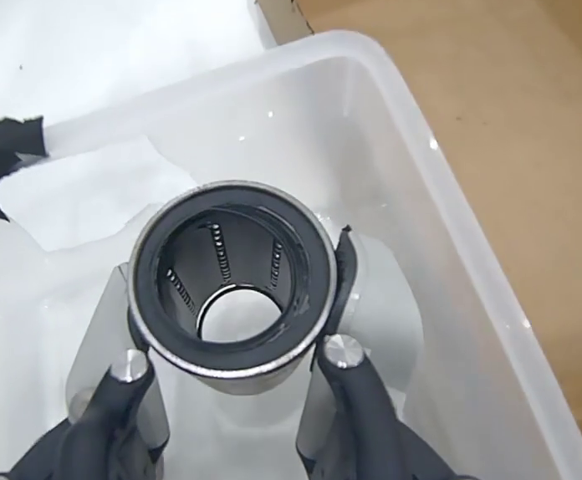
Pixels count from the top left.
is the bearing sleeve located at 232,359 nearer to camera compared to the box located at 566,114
yep

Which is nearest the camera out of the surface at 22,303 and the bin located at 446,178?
The closer one is the bin located at 446,178.

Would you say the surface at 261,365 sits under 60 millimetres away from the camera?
nope

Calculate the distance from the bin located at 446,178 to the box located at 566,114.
The distance is about 16.6 centimetres.

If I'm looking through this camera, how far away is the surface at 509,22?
I'd estimate 25.3 centimetres.

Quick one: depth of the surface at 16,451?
That's 17.4 centimetres.

